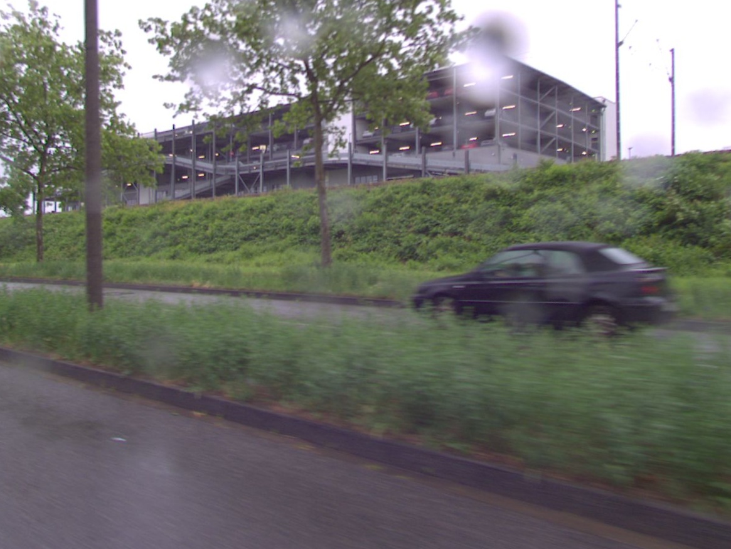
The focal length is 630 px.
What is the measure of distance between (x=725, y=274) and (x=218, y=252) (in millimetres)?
34698

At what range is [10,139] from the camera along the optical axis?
95.6 ft

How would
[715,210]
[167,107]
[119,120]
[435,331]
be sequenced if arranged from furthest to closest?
[119,120] > [715,210] > [167,107] > [435,331]

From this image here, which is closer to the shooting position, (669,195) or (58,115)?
(58,115)

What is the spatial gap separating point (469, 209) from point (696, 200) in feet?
34.0

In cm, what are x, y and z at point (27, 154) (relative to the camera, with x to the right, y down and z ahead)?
(-1524, -526, 2700)

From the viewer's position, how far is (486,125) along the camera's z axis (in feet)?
238

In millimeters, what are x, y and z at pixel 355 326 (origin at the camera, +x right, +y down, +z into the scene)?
(-266, 1214, 15231)

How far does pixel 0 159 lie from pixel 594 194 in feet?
88.3

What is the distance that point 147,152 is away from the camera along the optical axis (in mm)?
27306

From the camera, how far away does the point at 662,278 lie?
852cm

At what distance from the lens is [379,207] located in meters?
39.1

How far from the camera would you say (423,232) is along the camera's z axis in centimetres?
3459

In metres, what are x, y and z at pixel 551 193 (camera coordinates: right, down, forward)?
(9.11, -3.90, 31.33)

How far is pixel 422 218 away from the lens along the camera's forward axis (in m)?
34.4

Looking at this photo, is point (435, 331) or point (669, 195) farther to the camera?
point (669, 195)

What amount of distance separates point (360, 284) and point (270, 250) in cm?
2490

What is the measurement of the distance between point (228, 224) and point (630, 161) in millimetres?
26762

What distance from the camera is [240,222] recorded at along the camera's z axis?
4486 centimetres

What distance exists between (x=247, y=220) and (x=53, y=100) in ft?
74.4

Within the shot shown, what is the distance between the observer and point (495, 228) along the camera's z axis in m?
30.8

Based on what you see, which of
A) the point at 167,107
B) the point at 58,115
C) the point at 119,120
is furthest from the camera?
the point at 119,120
